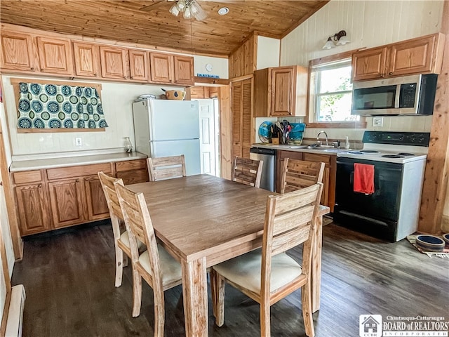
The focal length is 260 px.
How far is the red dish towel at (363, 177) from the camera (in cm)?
287.9
